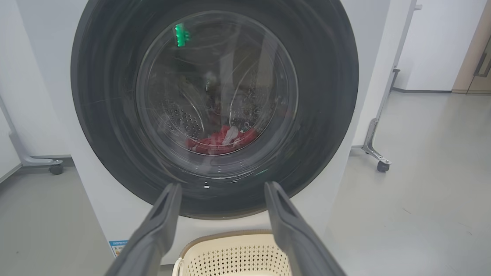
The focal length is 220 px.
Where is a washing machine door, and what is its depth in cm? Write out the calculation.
Position in the image: (105, 128)
Edge pixels: (75, 108), (354, 108)
Size in pixels = 354 - 75 = 279 px
Physical size ~ 44.2 cm
Distance = focal length * physical size / size in pixels = 220 * 44.2 / 279 = 34.9 cm
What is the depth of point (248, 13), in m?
0.305
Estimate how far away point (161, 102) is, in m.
0.412
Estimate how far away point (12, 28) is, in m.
0.706
